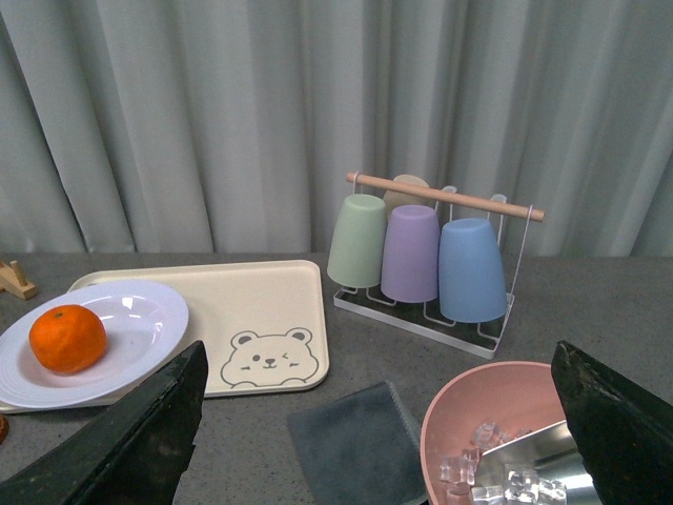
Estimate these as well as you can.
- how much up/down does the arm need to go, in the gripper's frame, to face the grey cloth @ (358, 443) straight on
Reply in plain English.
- Looks like 11.3 in down.
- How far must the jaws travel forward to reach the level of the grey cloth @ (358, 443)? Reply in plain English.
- Around 7.2 in forward.
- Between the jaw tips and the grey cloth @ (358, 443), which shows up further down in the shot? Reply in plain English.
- In the shot, the grey cloth @ (358, 443) appears further down.
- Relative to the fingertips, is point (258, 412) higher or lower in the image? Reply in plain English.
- In the image, point (258, 412) appears lower than the fingertips.
